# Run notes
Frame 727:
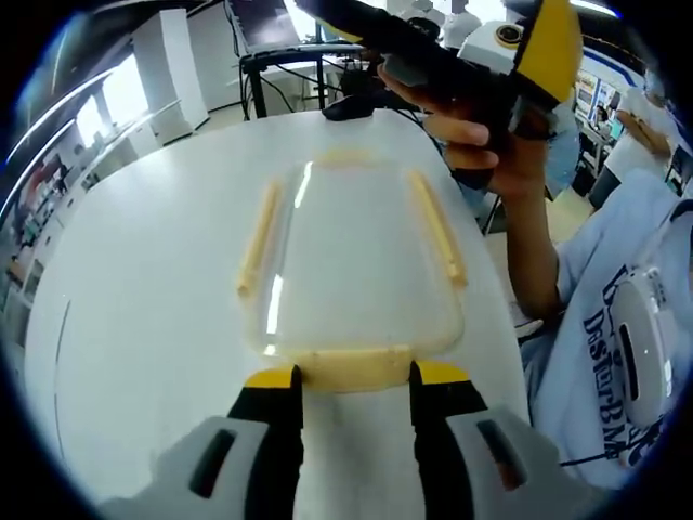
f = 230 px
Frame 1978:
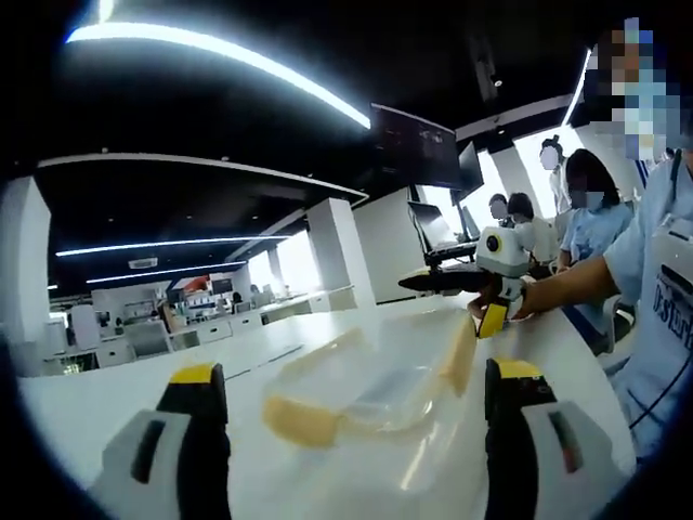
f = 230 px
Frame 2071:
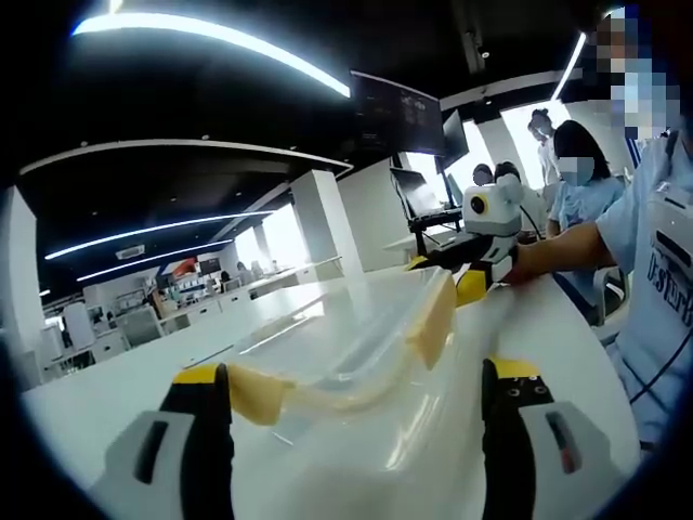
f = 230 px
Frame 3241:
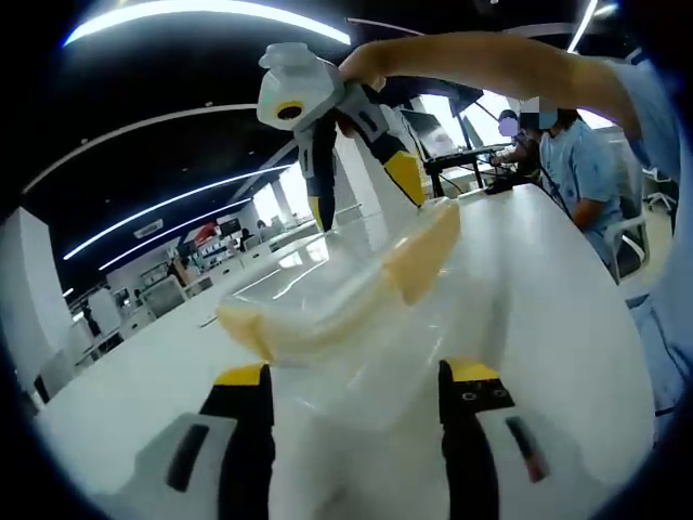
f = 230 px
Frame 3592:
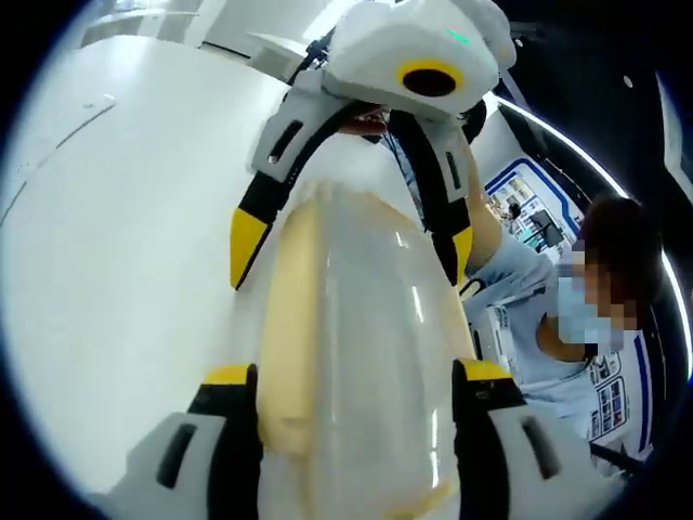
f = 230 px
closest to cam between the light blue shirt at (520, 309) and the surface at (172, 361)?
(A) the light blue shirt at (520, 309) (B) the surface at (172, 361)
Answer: (B)
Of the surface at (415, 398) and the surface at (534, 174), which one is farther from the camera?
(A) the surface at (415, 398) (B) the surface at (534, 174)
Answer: (B)
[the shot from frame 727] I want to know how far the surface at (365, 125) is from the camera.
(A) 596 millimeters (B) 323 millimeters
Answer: (B)
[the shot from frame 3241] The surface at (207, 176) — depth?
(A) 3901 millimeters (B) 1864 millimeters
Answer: (A)
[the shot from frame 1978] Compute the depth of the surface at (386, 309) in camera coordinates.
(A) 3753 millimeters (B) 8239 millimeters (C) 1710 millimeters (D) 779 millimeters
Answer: (D)
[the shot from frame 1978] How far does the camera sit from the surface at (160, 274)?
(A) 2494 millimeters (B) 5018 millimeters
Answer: (B)
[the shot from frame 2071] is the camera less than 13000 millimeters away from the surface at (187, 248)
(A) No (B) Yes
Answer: (B)
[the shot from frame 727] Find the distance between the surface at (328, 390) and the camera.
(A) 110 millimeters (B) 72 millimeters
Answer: (A)
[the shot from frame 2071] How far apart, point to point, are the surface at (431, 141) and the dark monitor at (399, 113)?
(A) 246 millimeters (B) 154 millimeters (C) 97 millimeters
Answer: (A)
